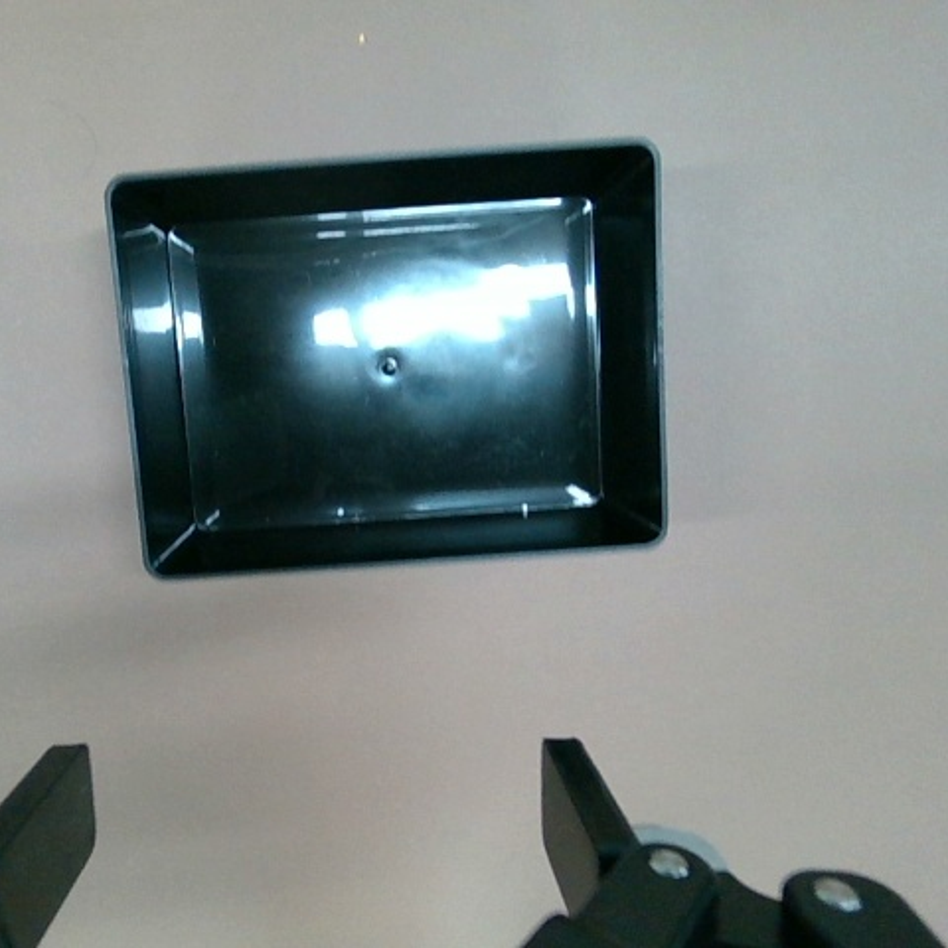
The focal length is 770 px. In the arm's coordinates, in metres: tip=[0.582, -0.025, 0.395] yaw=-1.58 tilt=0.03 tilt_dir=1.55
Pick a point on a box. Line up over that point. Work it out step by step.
Box: at (384, 356)
Where the gripper would land: (364, 495)
Error right in the image ~ 0.016 m
Error up in the image ~ 0.100 m
Image right, in the arm's axes = (cos(yaw), sin(yaw)) = (cos(-1.58), sin(-1.58)) = (-0.009, -1.000)
Image up, in the arm's axes = (-sin(yaw), cos(yaw)) = (1.000, -0.009)
Move = error right * image right + error up * image up = 0.016 * (-0.009, -1.000) + 0.100 * (1.000, -0.009) = (0.100, -0.017) m
New position = tip + move = (0.582, -0.025) + (0.100, -0.017) = (0.682, -0.042) m
Distance to move = sqrt(0.100**2 + (-0.017)**2) = 0.101 m
Lined up already (within 0.02 m)? 0.101 >= 0.02, so no
